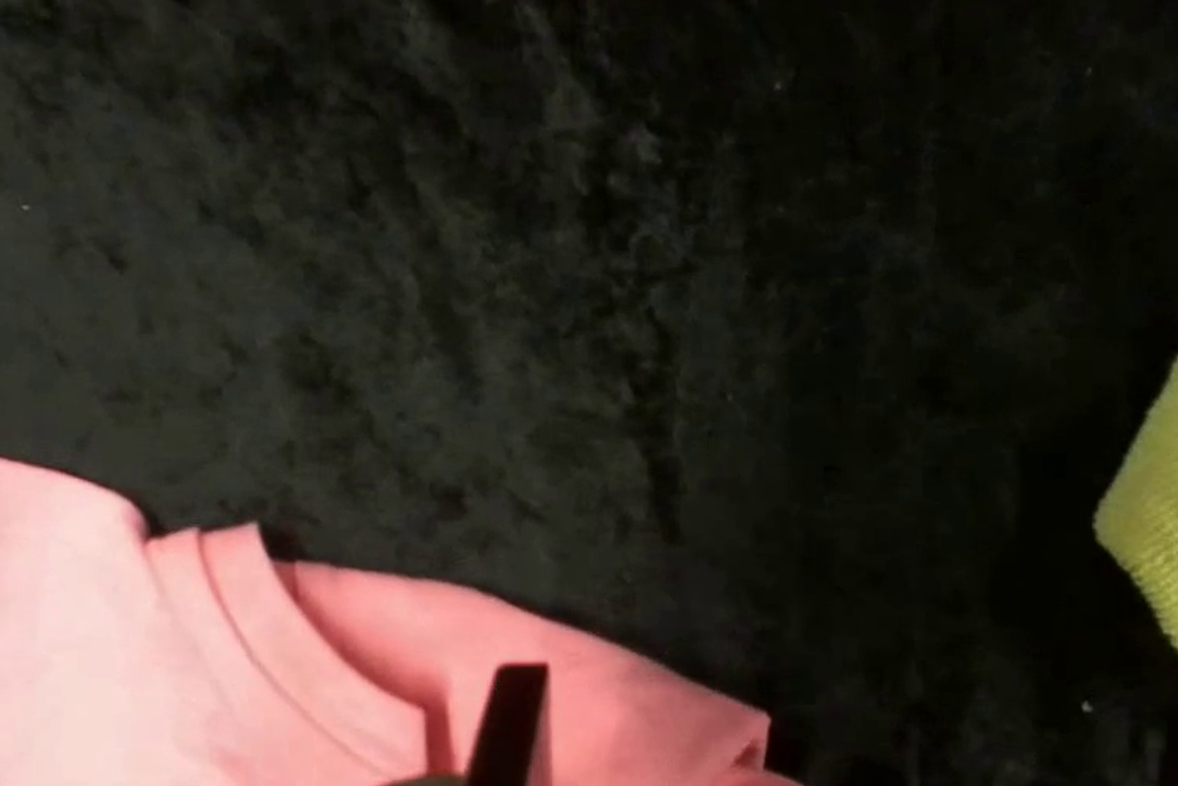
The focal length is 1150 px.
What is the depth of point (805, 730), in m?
0.24
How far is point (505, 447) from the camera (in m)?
0.23
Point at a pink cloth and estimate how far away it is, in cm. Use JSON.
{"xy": [127, 687], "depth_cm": 22.7}
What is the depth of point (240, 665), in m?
0.22
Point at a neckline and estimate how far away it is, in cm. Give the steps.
Position in the image: (281, 664)
Edge pixels: (237, 704), (320, 629)
Size in the image = sqrt((320 - 237)^2 + (704 - 629)^2) = 112 px
Physical size ≈ 2.1 cm
Distance = focal length * physical size / size in the image = 1150 * 2.1 / 112 = 21.6 cm
